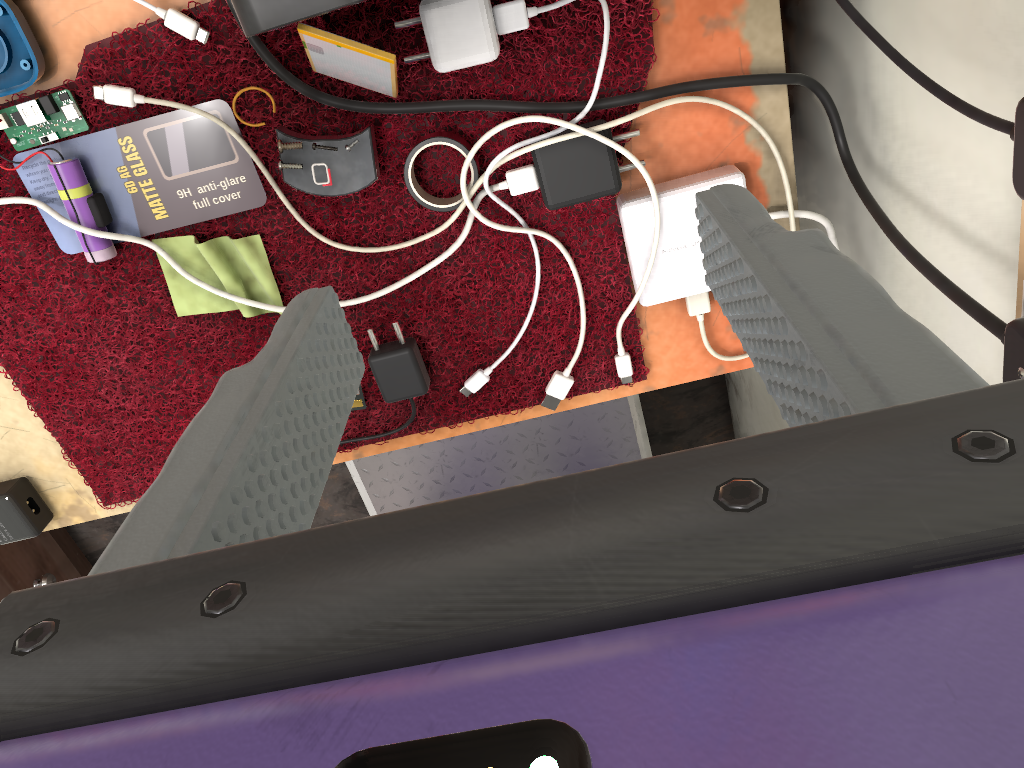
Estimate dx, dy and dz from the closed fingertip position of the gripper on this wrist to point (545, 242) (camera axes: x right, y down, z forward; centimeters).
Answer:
(2.1, -7.3, 33.4)

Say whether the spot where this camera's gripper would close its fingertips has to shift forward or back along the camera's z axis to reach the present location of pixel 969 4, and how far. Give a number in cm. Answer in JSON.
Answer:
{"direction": "forward", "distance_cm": 17.7}

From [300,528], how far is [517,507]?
0.074 m

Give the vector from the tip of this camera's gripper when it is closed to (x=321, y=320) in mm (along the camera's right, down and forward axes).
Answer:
(-45, 10, -13)

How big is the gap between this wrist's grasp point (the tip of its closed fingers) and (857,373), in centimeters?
9.9

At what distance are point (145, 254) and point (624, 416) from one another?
872mm

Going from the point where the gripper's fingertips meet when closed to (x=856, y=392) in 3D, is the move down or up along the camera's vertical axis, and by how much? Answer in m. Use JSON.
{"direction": "down", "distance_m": 0.025}

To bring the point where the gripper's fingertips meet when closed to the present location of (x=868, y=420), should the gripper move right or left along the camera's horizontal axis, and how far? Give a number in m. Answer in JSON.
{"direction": "right", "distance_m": 0.032}

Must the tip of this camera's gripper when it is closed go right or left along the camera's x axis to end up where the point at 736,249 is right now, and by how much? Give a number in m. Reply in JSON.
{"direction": "right", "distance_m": 0.040}

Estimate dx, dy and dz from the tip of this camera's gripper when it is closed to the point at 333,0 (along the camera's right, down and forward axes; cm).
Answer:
(-9.2, -17.0, 20.1)

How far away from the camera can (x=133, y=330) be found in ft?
1.809

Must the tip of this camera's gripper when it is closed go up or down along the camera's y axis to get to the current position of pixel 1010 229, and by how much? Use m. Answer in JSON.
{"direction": "up", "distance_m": 0.052}

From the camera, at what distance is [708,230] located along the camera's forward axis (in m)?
0.165

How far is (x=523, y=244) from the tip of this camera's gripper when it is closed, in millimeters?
343

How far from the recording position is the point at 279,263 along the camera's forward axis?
52.3 cm

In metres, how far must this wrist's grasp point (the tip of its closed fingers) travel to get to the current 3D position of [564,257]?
0.343

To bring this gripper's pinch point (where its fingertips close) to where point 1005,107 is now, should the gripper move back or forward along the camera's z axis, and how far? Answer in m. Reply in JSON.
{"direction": "forward", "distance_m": 0.168}

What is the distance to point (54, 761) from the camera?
2.41 inches

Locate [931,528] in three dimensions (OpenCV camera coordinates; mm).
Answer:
(33, 11, 59)

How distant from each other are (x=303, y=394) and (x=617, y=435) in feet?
3.778
